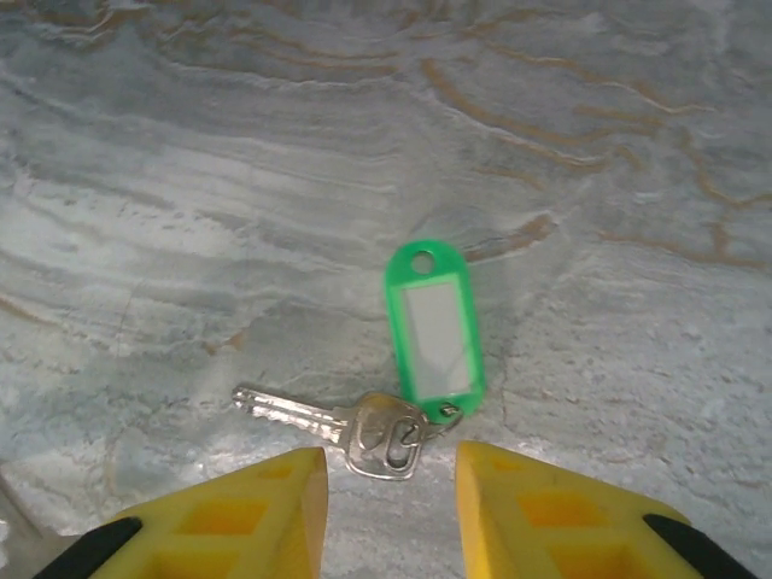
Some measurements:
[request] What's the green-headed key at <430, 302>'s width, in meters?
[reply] 0.022 meters
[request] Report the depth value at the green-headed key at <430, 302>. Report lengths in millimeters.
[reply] 122 millimeters
